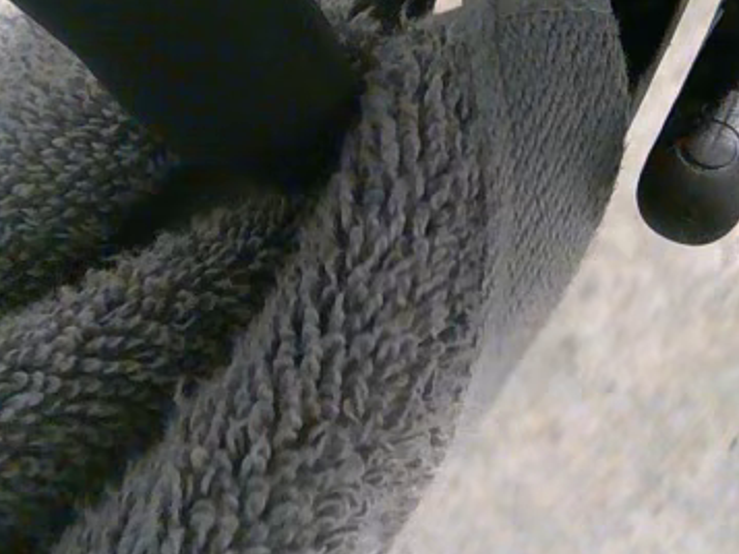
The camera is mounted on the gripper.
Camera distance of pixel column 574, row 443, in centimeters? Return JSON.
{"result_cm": 63.6}
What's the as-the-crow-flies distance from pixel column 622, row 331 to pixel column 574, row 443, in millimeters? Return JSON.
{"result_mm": 95}
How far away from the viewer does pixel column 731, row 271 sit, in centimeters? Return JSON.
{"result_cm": 62.0}
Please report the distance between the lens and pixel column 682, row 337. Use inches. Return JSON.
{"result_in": 24.6}
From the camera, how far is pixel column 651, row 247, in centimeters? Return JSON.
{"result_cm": 63.9}
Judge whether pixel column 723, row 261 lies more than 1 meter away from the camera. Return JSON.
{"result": false}
